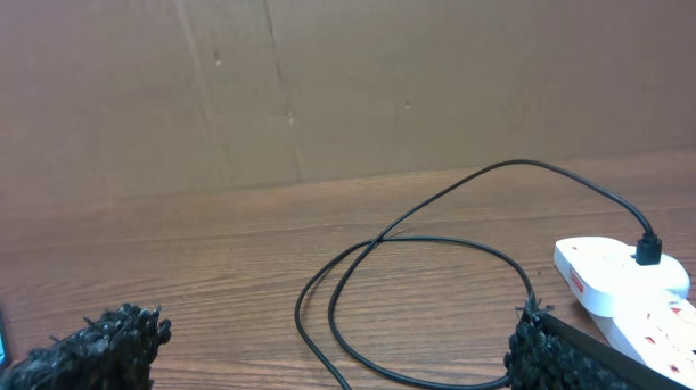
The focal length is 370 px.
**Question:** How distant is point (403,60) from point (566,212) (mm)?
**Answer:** 309 mm

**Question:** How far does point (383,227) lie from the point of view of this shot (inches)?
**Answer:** 19.0 in

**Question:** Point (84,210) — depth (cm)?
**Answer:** 69.8 cm

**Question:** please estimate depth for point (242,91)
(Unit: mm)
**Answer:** 609 mm

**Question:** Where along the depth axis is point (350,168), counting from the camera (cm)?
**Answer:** 64.6 cm

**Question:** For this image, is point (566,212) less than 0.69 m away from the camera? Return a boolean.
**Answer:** true

